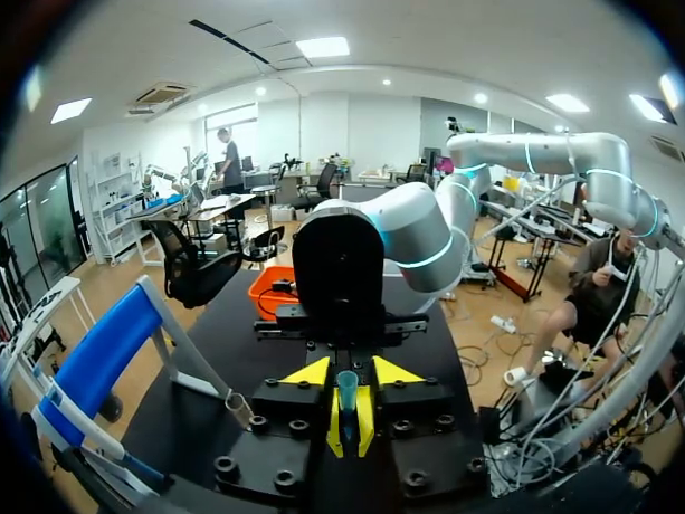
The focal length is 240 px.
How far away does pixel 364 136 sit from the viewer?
175.94 inches

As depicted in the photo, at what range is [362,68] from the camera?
2737 millimetres

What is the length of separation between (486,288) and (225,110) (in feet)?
19.770

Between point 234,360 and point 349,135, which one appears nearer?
point 234,360

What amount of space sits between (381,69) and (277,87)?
1.963 m

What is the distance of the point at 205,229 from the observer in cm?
257.7

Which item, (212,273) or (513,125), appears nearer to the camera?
(212,273)

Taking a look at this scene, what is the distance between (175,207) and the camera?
242.6 centimetres

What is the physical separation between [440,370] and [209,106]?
5.642 m

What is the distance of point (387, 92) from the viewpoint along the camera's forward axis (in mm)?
3972

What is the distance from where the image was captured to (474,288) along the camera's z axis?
2.064 metres

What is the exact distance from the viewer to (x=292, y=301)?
20.64 inches

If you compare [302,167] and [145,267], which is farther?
[302,167]

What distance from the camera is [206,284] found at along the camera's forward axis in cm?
120.8

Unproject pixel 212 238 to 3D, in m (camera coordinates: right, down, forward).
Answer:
(-1.439, -0.221, 2.356)

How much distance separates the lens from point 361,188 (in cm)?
242.3

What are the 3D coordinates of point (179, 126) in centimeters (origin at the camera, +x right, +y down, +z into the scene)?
(-371.7, -302.4, 384.1)

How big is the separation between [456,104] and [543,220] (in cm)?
373.7

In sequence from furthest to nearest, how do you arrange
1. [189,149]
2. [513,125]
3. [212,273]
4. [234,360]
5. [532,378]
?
[513,125] > [189,149] > [212,273] > [532,378] > [234,360]

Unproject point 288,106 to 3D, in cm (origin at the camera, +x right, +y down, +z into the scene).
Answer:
(-115.9, -322.2, 424.4)

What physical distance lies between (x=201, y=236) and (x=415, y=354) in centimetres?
268.6

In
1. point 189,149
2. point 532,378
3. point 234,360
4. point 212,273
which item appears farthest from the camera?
point 189,149

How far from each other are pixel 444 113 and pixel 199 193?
4802mm
